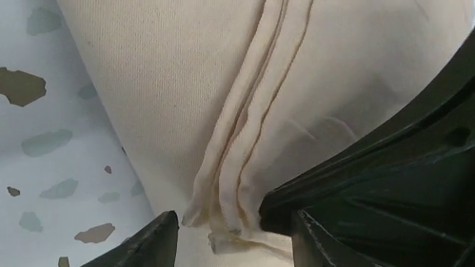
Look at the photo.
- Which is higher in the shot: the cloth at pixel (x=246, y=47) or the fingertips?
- the cloth at pixel (x=246, y=47)
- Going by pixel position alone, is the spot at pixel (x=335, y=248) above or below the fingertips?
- below
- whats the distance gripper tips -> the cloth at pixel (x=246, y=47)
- 7.0 cm
